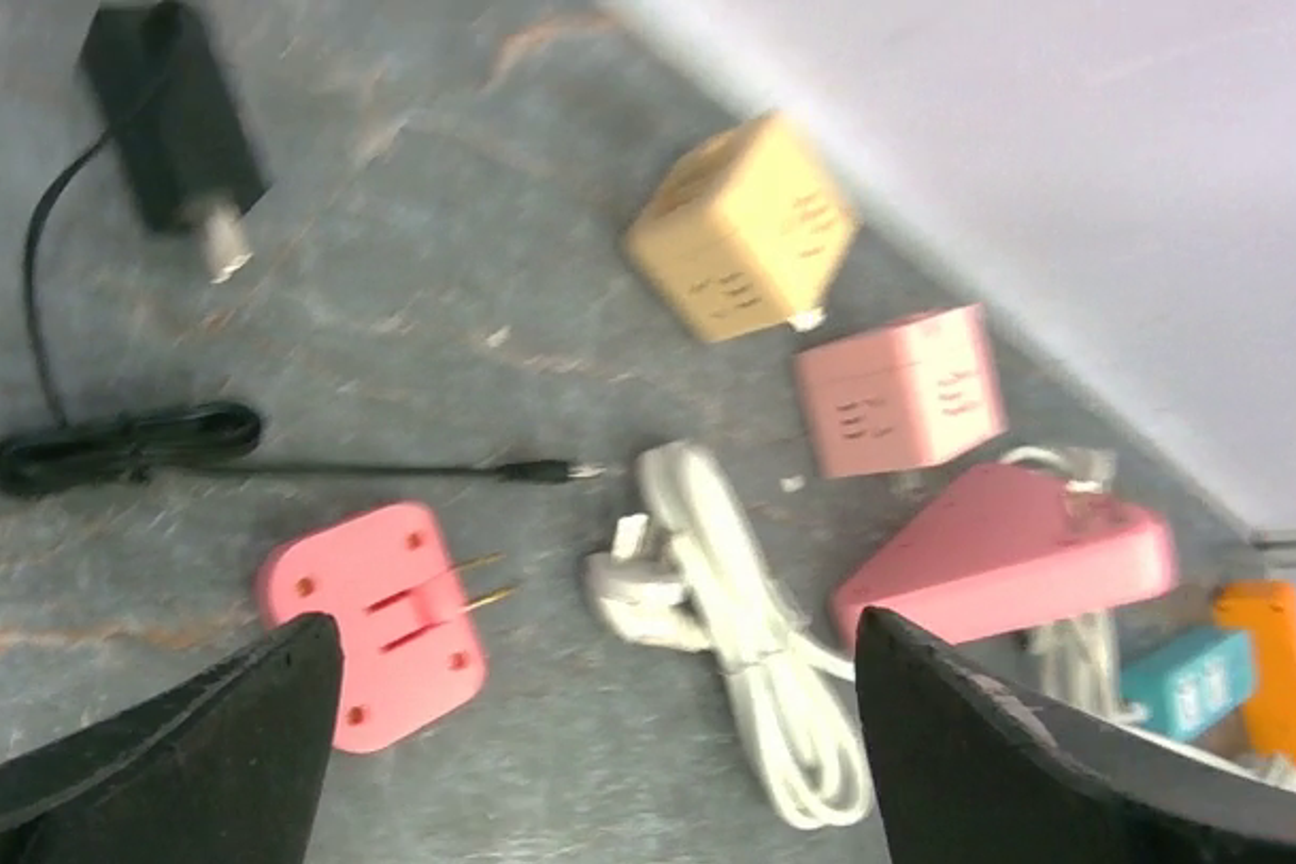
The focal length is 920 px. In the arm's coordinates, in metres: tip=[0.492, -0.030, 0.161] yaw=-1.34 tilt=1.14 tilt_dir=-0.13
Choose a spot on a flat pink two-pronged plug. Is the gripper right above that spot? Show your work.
Flat pink two-pronged plug: pixel (373, 624)
Spot straight below the gripper: (280, 632)
Offset right in the image ≈ 0.021 m
Offset up in the image ≈ 0.002 m
Image right, in the arm's axes = (cos(yaw), sin(yaw)) = (cos(-1.34), sin(-1.34)) = (0.229, -0.973)
Image up, in the arm's axes = (-sin(yaw), cos(yaw)) = (0.973, 0.229)
Move = offset right × image right + offset up × image up = 0.021 × (0.229, -0.973) + 0.002 × (0.973, 0.229) = (0.007, -0.020) m
Target = tip + move = (0.492, -0.030) + (0.007, -0.020) = (0.499, -0.050) m
Distance to move = √(0.007² + (-0.020)²) = 0.021 m
Lined up (within 0.02 m)? 0.021 ≥ 0.02, so no
